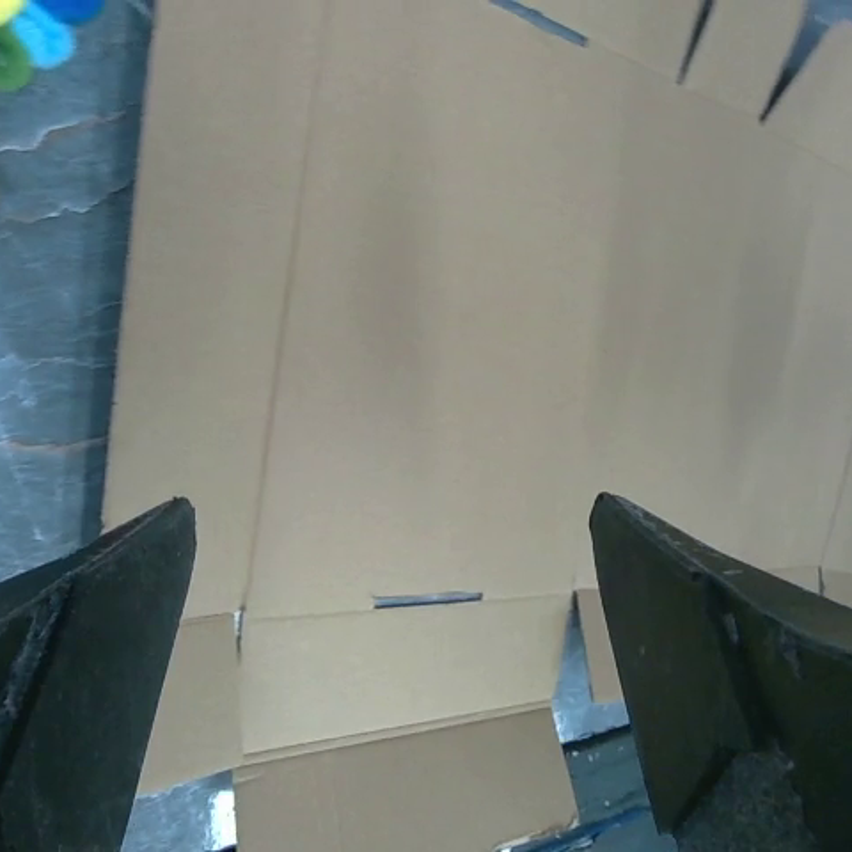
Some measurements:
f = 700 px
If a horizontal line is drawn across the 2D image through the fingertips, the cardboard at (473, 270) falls above it.
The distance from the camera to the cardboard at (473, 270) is 0.297m.
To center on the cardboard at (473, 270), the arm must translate right.
